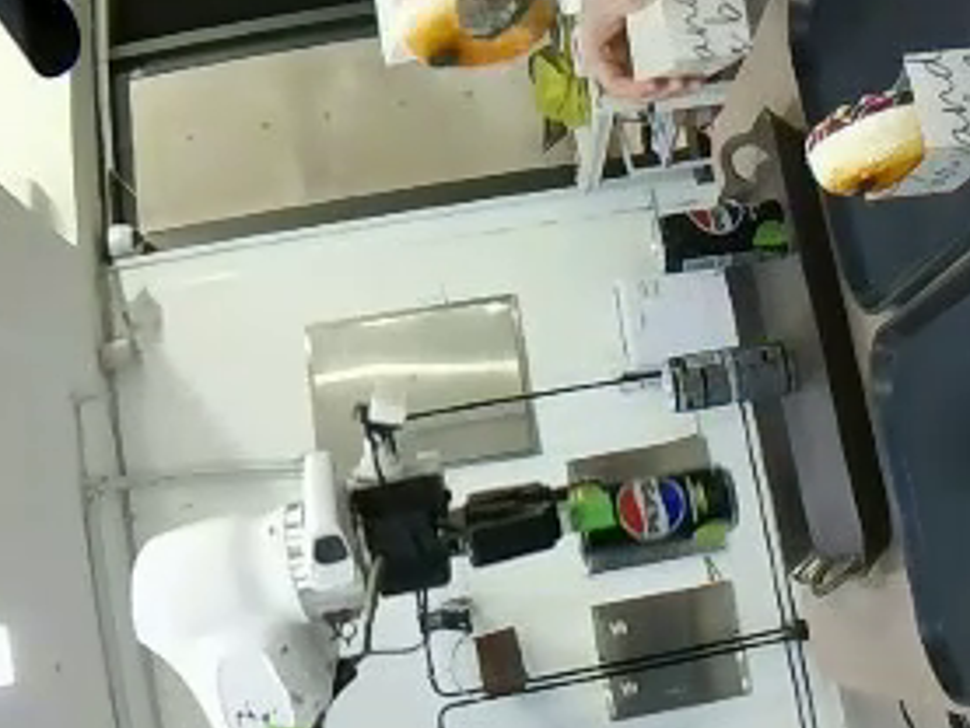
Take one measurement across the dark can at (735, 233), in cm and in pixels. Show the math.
Physical span ≈ 11.0 cm
Endpoints: (658, 248), (785, 224)
Apparent span = sqrt((785 - 658)^2 + (248 - 224)^2) = 129 px
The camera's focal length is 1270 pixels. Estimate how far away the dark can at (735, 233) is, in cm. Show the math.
Depth = focal length * physical span / apparent span = 1270 * 11.0 / 129 = 108.3 cm
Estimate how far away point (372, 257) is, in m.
3.743
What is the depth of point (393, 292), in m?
3.736
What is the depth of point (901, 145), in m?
0.633
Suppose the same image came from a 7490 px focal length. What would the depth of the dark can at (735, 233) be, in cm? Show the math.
Depth = focal length * physical span / apparent span = 7490 * 11.0 / 129 = 638.7 cm
